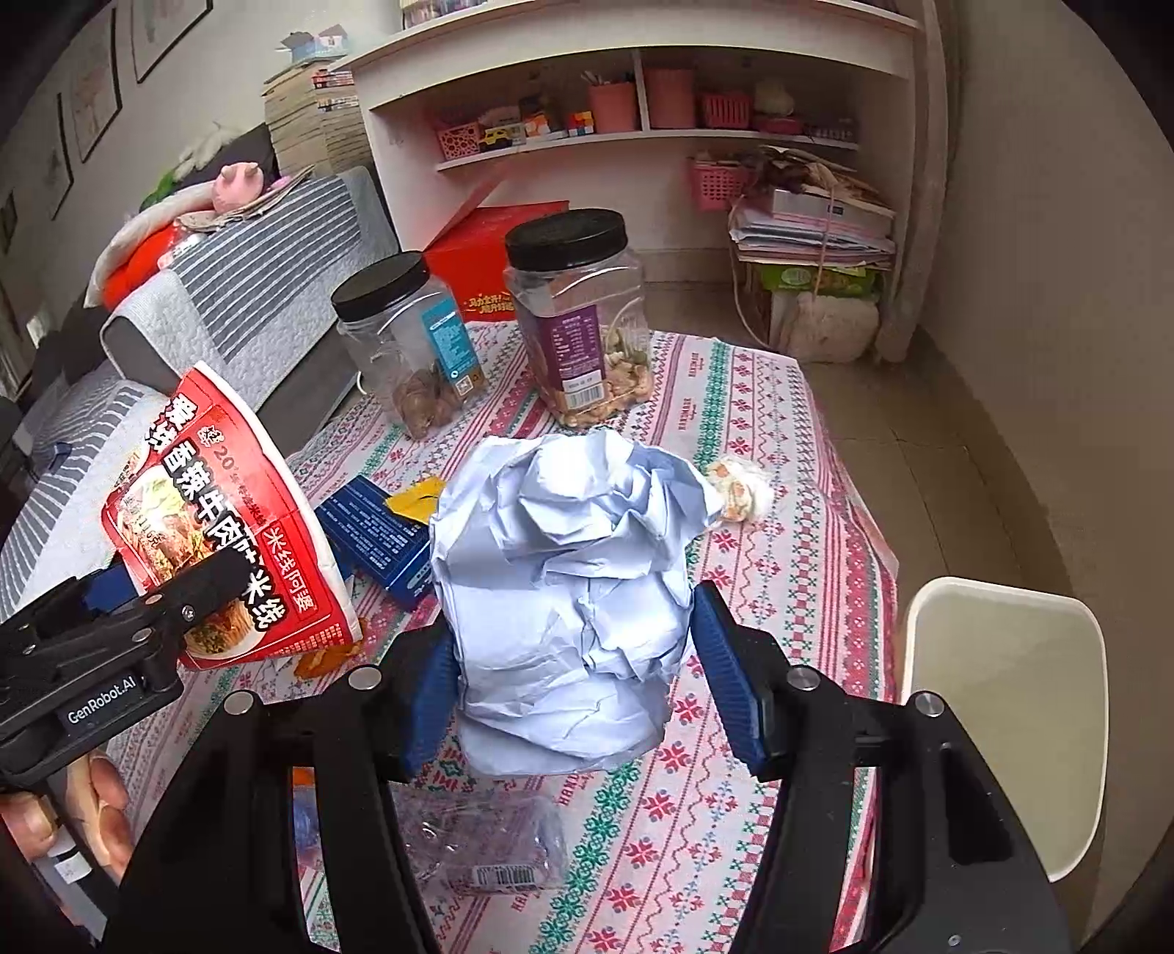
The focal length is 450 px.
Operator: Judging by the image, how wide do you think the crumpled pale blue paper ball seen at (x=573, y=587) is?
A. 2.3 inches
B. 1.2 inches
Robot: A
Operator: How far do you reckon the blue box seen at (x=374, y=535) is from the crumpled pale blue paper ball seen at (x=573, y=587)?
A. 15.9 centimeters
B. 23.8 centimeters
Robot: B
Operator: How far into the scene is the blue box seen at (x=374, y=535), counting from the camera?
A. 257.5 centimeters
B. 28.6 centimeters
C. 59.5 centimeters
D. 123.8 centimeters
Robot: B
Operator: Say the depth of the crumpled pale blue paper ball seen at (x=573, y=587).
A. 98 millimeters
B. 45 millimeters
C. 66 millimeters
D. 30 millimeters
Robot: A
